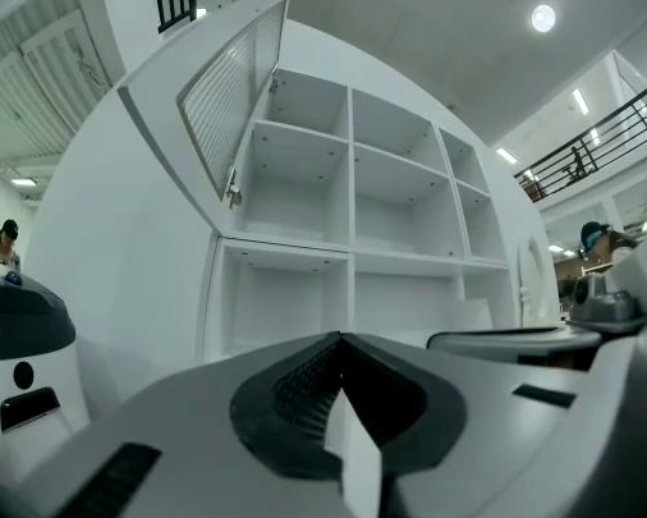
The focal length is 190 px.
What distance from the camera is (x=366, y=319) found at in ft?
2.094

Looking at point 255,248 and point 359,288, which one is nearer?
point 255,248

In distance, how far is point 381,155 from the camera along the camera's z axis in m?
0.502

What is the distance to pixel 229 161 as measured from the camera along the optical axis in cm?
31.9

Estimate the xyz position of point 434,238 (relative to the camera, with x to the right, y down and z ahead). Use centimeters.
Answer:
(40.6, -6.9, 64.0)

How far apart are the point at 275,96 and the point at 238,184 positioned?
497mm

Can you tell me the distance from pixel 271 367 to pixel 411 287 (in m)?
0.729

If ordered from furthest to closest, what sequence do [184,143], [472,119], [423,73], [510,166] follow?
[510,166] > [472,119] > [423,73] > [184,143]

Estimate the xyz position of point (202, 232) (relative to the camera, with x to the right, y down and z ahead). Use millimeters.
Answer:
(-398, -80, 581)

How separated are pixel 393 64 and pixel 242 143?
4.794 meters

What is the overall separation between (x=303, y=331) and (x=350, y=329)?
0.234m

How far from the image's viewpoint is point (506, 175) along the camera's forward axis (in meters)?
1.269

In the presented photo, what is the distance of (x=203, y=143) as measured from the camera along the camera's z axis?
201 millimetres

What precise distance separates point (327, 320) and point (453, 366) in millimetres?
466

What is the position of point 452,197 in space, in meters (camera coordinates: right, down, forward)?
(0.440, -0.204, 0.555)

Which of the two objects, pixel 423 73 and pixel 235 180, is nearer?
pixel 235 180

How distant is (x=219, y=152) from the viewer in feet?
0.851

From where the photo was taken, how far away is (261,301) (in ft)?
1.836

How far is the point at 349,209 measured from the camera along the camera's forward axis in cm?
43.2

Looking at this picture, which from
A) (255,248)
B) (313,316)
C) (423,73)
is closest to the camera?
(255,248)

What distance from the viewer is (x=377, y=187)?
663mm

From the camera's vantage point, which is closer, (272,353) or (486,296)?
(272,353)

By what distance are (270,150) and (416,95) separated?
1.492 m
